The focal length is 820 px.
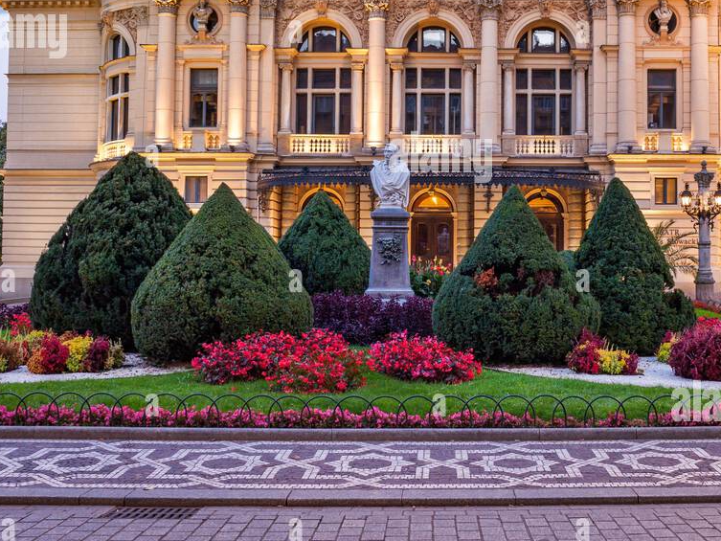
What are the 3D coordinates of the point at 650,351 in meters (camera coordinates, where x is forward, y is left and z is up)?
(14.94, -5.35, -1.51)

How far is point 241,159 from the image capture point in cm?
3526

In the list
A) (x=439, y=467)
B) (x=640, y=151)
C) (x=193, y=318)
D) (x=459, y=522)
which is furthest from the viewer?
(x=640, y=151)

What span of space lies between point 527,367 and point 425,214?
2330 cm

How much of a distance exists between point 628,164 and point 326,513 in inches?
1152

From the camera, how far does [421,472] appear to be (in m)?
8.12

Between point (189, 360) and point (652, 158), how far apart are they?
81.3ft

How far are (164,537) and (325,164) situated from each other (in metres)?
30.1

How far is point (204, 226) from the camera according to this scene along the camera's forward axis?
14.2 m

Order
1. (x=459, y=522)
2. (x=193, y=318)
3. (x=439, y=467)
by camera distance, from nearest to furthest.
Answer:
(x=459, y=522) → (x=439, y=467) → (x=193, y=318)

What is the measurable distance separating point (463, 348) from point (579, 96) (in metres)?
24.5

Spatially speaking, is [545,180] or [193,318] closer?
[193,318]

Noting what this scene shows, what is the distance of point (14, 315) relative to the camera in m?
17.7

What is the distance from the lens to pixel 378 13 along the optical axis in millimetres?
35437

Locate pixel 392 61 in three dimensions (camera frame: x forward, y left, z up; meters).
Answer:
(35.92, -1.39, 9.24)

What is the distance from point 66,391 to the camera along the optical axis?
11909 millimetres

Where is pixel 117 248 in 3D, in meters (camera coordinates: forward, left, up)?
(15.53, 4.40, 0.43)

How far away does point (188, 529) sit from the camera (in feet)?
22.4

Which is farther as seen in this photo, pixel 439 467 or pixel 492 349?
pixel 492 349

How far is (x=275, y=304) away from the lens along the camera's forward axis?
13752 mm

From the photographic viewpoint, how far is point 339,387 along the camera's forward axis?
1151 cm

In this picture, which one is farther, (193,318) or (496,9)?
(496,9)

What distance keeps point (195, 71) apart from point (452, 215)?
13132 millimetres
